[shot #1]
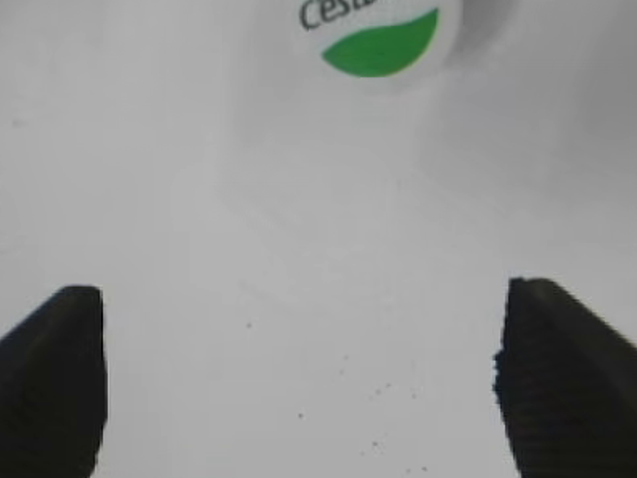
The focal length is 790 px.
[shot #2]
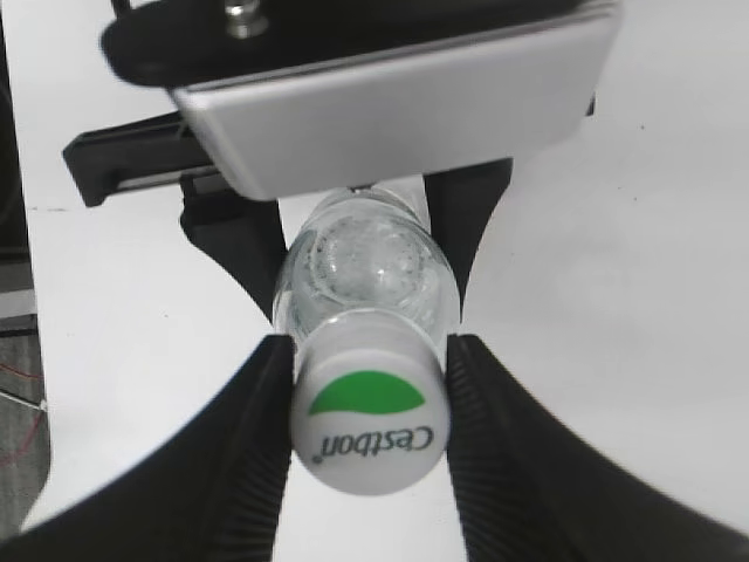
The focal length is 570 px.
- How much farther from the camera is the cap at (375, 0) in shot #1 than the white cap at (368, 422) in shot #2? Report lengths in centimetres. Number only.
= 2.8
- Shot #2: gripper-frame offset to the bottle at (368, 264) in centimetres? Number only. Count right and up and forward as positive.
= [0.0, 0.8, 4.2]
